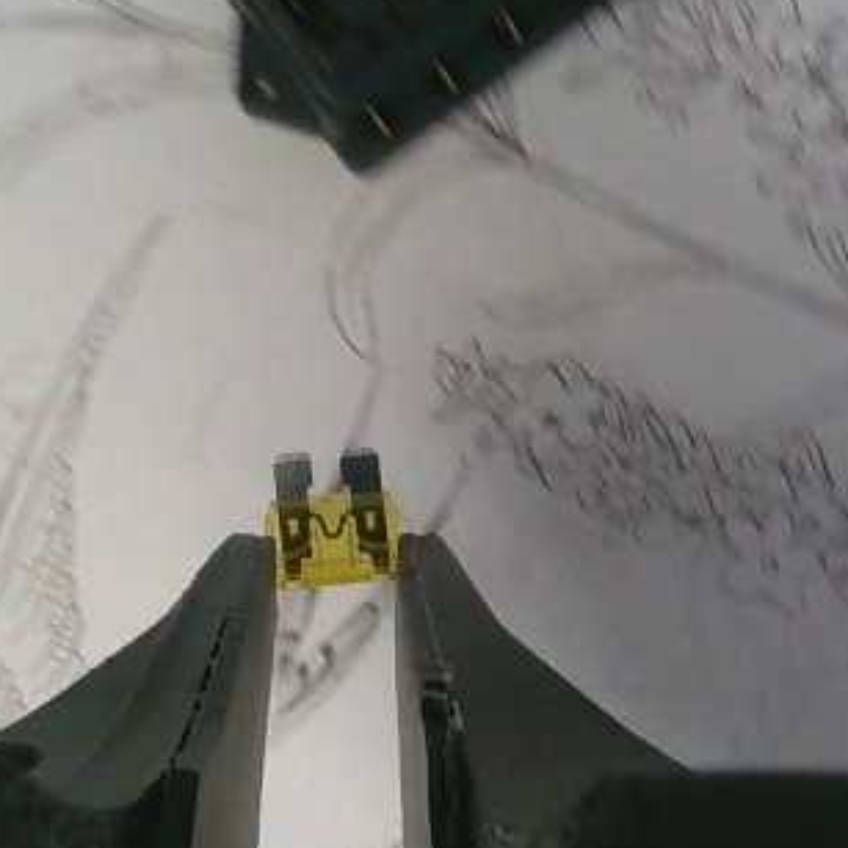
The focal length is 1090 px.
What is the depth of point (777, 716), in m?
0.216
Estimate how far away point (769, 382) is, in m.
0.215
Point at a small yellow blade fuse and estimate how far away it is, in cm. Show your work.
Location: (332, 537)
Edge pixels: (268, 522), (395, 516)
Size in the image = sqrt((395 - 268)**2 + (522 - 516)**2) = 127 px
Actual size ~ 1.7 cm
Distance from the camera = focal length * actual size / size in the image = 1090 * 1.7 / 127 = 14.6 cm
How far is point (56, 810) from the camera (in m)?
0.042
